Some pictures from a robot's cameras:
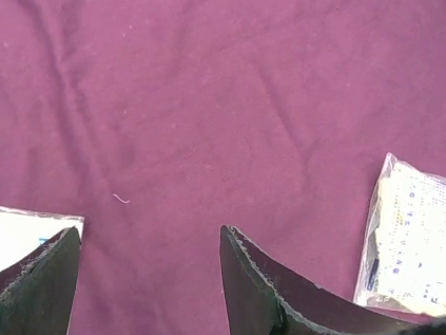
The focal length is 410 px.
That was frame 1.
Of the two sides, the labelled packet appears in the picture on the right.
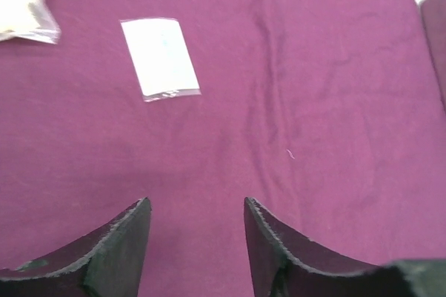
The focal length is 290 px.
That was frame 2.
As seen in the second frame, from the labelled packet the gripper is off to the right.
